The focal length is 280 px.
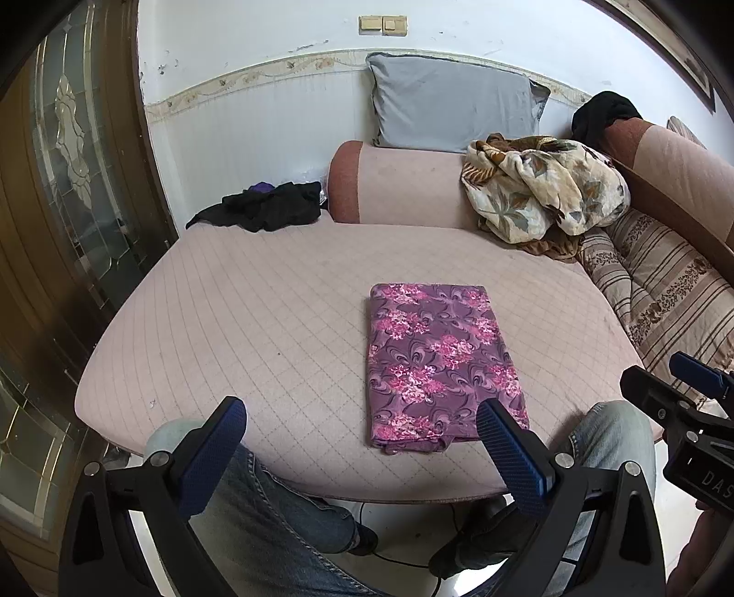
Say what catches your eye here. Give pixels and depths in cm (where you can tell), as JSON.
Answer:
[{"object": "pink quilted bed", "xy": [257, 322], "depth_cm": 53.0}, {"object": "crumpled floral blanket", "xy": [546, 188], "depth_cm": 59.1}, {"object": "pink bolster", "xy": [404, 184], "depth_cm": 79.5}, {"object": "glass-panelled door", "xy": [74, 184]}, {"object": "striped cushion", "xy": [665, 294]}, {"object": "grey pillow", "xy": [454, 106], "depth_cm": 72.2}]

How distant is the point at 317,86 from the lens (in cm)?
77.6

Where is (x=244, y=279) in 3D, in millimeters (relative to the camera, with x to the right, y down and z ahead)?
(-281, -83, 632)

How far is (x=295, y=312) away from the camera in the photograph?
0.550 m

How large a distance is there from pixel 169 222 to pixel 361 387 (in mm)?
1082

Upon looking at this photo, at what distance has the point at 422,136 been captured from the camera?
0.803 meters

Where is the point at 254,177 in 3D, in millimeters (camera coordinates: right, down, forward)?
(-439, -556, 1005)

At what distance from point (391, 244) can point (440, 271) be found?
0.545 feet

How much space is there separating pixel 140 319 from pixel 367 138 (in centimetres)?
94.4

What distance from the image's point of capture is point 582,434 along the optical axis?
300mm

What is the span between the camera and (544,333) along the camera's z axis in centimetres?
50.4

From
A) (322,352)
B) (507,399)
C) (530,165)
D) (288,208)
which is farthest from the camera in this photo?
(288,208)

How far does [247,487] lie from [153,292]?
1.987ft

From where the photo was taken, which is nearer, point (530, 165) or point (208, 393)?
point (208, 393)

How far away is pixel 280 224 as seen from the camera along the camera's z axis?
0.781 m

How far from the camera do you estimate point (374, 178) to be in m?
0.800

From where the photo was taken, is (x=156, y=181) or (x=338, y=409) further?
(x=156, y=181)

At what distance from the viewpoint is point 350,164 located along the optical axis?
0.812 m
